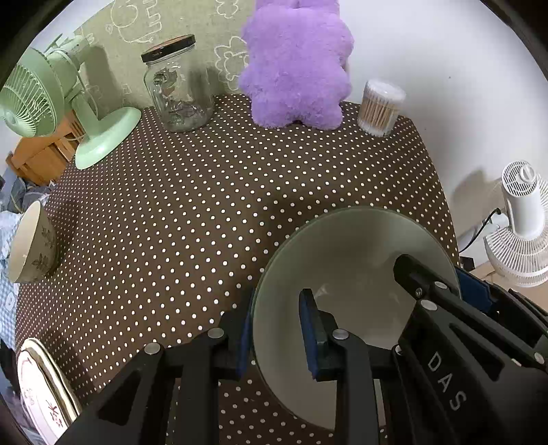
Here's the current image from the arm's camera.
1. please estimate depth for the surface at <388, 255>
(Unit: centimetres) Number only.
12.6
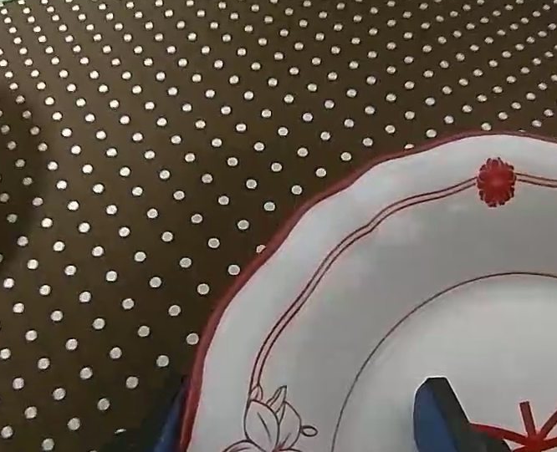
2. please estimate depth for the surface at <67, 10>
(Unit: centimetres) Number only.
23.9
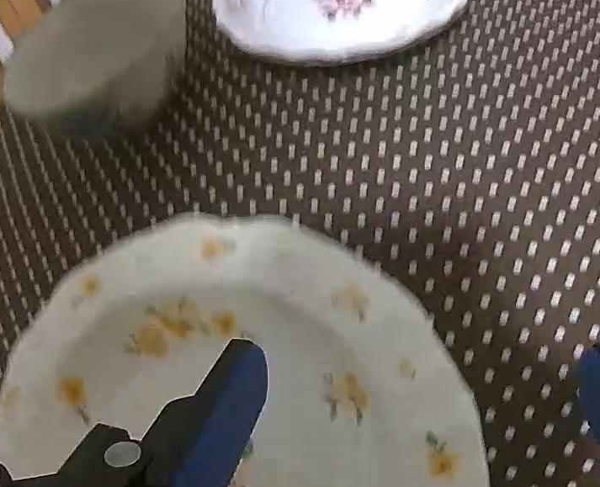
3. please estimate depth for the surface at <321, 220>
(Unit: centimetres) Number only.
25.4
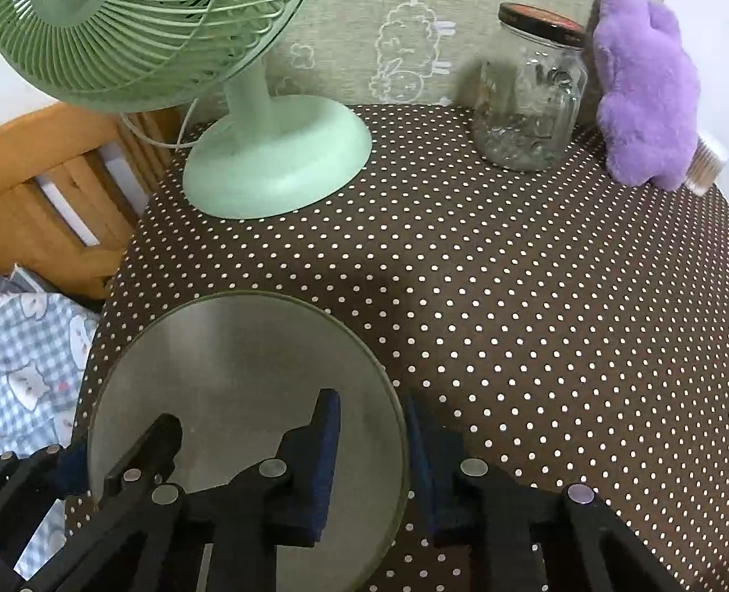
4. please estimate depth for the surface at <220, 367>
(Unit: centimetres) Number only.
14.0
